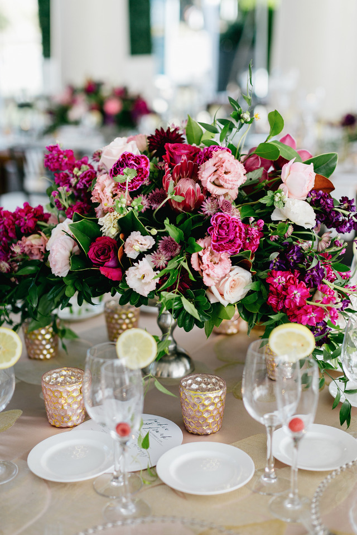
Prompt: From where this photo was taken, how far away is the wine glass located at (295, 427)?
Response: 100.4 centimetres

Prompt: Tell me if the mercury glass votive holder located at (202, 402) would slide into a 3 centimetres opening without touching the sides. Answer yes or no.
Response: no

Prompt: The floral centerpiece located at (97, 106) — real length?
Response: 57.5 centimetres

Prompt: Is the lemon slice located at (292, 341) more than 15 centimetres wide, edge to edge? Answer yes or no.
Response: no

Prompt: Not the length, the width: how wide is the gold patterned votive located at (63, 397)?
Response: 5.9 centimetres

